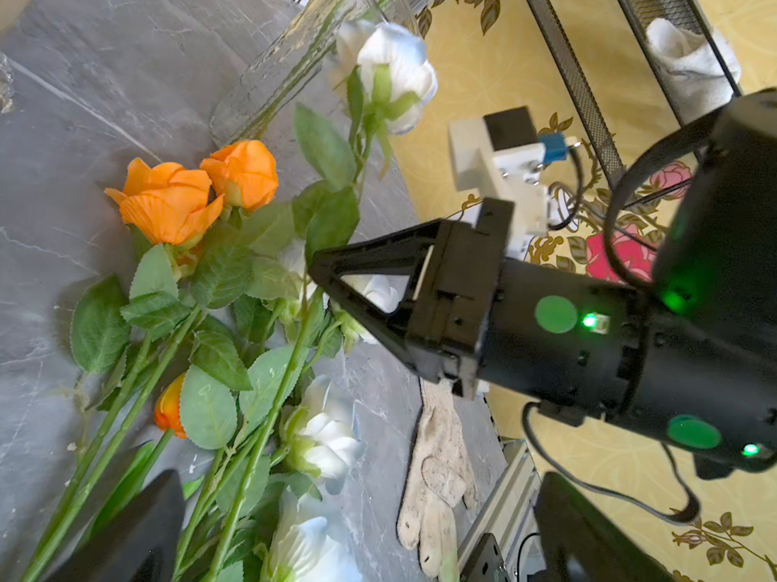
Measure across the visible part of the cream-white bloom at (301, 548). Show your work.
Real size ≈ 5.6 cm
Opposite edges: (272, 540), (356, 564)
Size in pixels = √((356 − 272)² + (564 − 540)²) = 87 px
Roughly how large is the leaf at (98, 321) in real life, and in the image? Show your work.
Real size ≈ 5.1 cm
Opposite edges: (94, 284), (104, 371)
Size in pixels = √((104 − 94)² + (371 − 284)²) = 88 px
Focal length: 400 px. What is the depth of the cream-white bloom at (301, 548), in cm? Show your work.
Distance = focal length × real size / size in pixels = 400 × 5.6 / 87 = 25.7 cm
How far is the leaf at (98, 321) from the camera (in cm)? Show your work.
Distance = focal length × real size / size in pixels = 400 × 5.1 / 88 = 23.2 cm
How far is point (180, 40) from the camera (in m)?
0.395
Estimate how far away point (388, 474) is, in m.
0.405
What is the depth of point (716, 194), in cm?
11.7
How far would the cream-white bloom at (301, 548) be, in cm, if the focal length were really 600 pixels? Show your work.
Distance = focal length × real size / size in pixels = 600 × 5.6 / 87 = 38.6 cm
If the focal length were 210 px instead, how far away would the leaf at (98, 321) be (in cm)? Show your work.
Distance = focal length × real size / size in pixels = 210 × 5.1 / 88 = 12.2 cm
